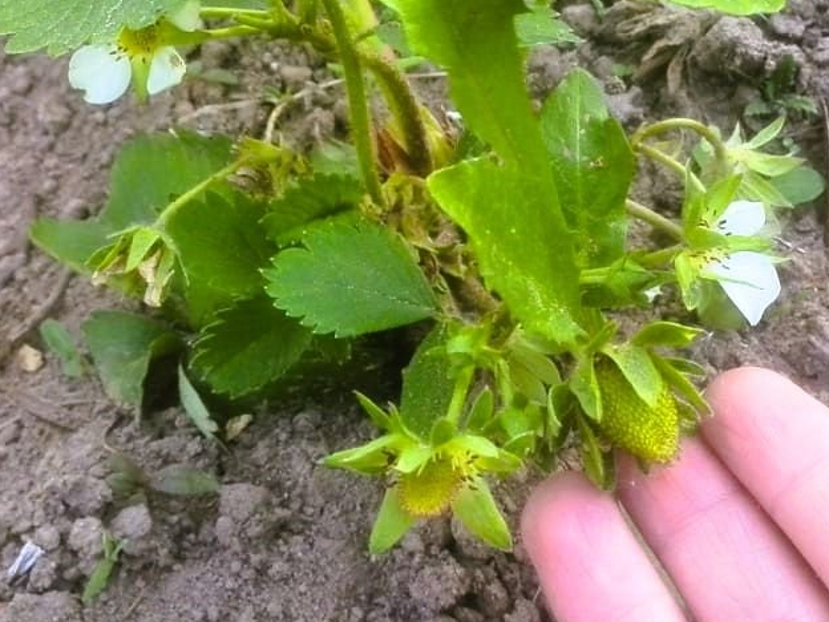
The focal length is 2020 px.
<question>The green unripe strawberry near (x=637, y=417) — how wide is it in reality, in m?</question>
<answer>Approximately 0.012m.</answer>
<question>How long is the green unripe strawberry near (x=637, y=417), as best you can tell, in m?</question>
<answer>Approximately 0.019m.</answer>
<question>Depth to the white strawberry flower near (x=134, y=59), please. Use m.</question>
<answer>Approximately 0.311m.</answer>
